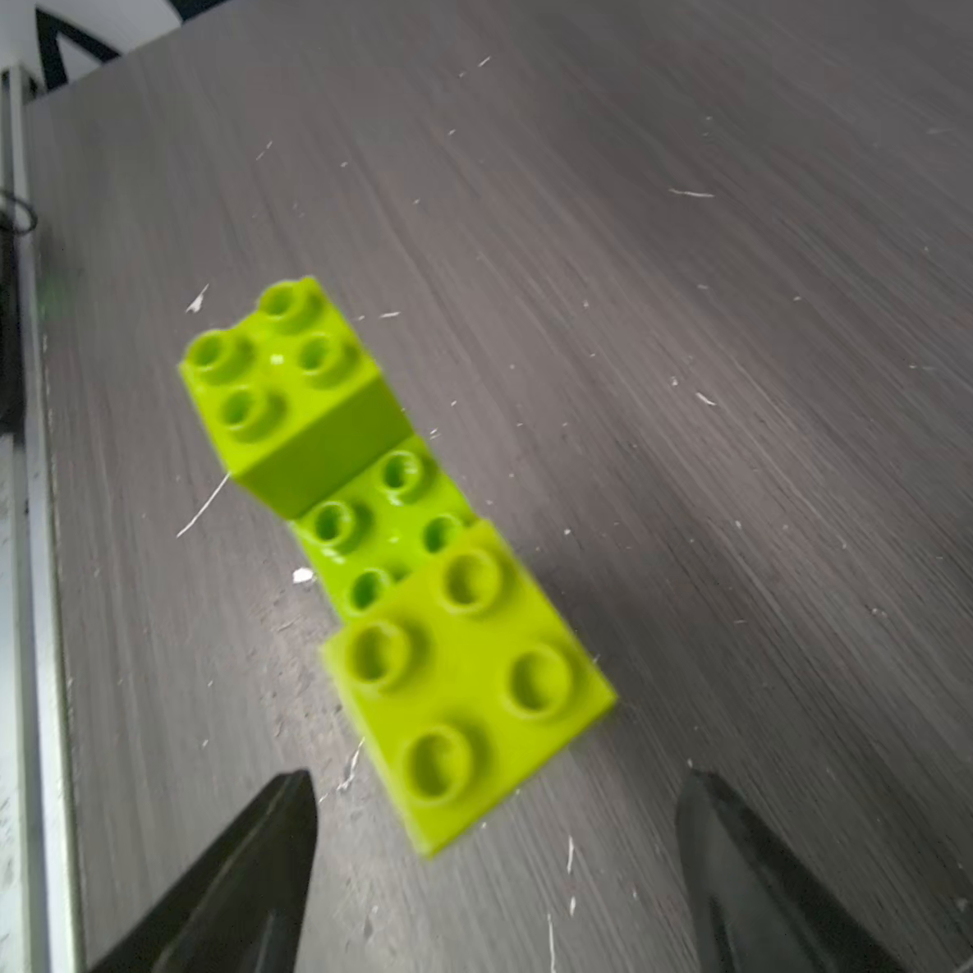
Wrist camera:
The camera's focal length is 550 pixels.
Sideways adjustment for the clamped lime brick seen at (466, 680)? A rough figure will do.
7 mm to the left
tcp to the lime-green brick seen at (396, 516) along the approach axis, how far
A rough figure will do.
33 mm
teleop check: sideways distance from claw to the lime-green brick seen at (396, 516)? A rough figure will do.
23 mm to the left
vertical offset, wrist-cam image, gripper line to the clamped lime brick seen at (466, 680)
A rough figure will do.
26 mm up
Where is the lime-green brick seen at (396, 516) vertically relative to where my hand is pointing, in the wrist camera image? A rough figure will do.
34 mm up
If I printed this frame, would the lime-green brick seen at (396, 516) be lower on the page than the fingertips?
no
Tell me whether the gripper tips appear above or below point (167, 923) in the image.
above
